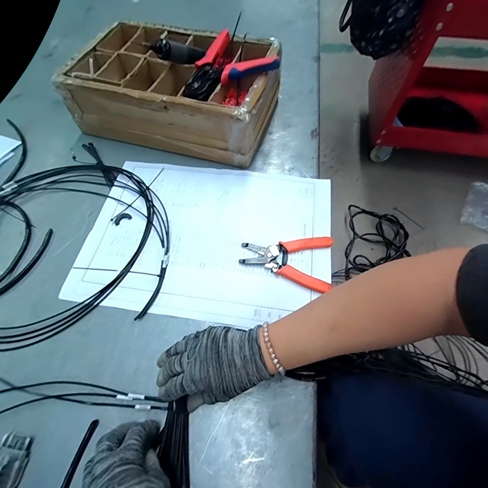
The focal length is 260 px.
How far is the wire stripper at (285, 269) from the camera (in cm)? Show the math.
Edges: (241, 245), (331, 246)
Physical size ≈ 14.6 cm
Apparent size = √((331 − 241)² + (246 − 245)²) = 90 px
Distance from the camera = focal length × physical size ÷ apparent size = 260 × 14.6 ÷ 90 = 42.2 cm
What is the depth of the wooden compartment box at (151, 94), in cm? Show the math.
Edges: (52, 80), (276, 105)
Physical size ≈ 48.1 cm
Apparent size = √((276 − 52)² + (105 − 80)²) = 225 px
Distance from the camera = focal length × physical size ÷ apparent size = 260 × 48.1 ÷ 225 = 55.6 cm
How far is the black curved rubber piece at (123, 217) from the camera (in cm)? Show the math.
Edges: (113, 222), (130, 214)
Physical size ≈ 3.4 cm
Apparent size = √((130 − 113)² + (222 − 214)²) = 19 px
Distance from the camera = focal length × physical size ÷ apparent size = 260 × 3.4 ÷ 19 = 46.5 cm
